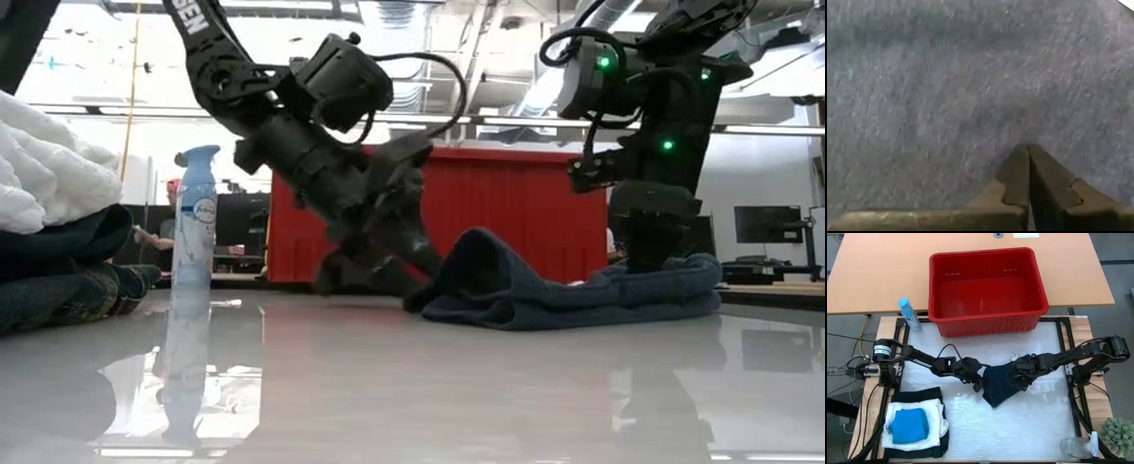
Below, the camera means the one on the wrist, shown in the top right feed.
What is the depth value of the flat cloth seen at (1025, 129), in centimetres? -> 10.6cm.
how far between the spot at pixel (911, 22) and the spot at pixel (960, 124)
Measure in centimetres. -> 4.9cm.
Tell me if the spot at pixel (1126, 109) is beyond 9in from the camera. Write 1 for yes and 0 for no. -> 0
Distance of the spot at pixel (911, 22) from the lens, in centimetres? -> 11.0cm.
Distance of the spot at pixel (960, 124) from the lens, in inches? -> 4.2in.
